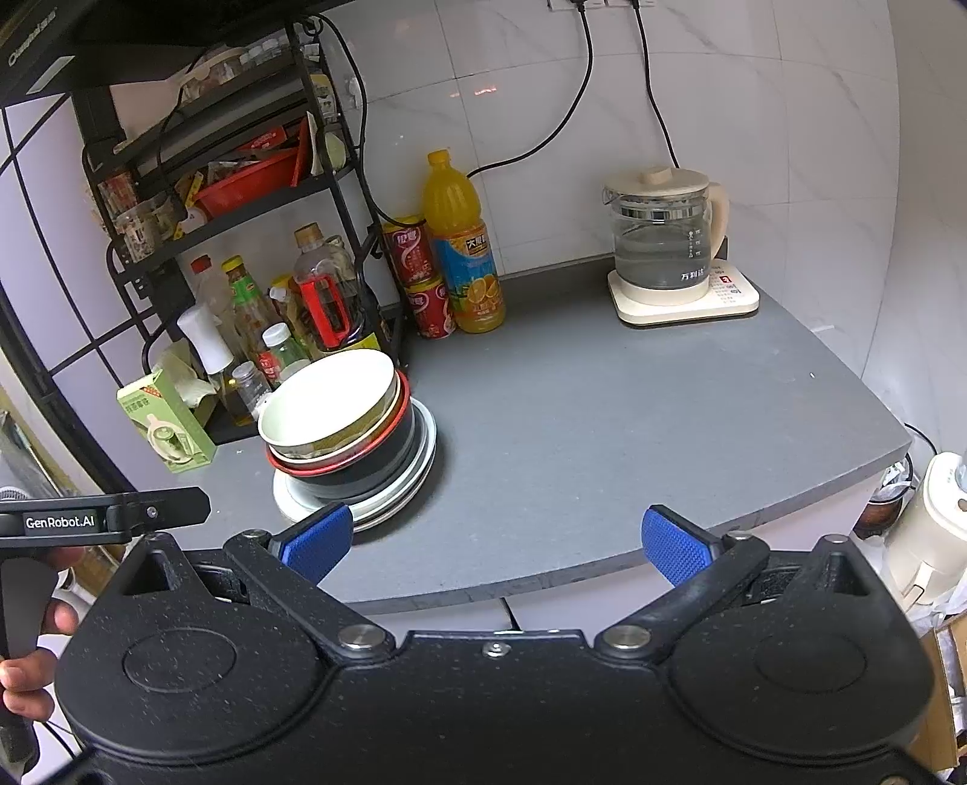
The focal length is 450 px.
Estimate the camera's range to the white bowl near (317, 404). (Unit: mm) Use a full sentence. In camera coordinates, the white bowl near (317, 404) has a depth of 477 mm.
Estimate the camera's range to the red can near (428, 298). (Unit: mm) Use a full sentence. In camera coordinates, the red can near (428, 298) has a depth of 671 mm.
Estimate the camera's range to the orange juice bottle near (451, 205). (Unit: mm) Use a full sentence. In camera coordinates, the orange juice bottle near (451, 205) has a depth of 576 mm.
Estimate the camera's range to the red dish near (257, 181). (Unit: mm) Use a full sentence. In camera coordinates, the red dish near (257, 181) has a depth of 460 mm.
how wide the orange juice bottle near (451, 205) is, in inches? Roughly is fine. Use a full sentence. The orange juice bottle near (451, 205) is roughly 3 in across.
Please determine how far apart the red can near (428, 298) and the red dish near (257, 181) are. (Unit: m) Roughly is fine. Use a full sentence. From the red can near (428, 298) to the red dish near (257, 181) it is 0.31 m.
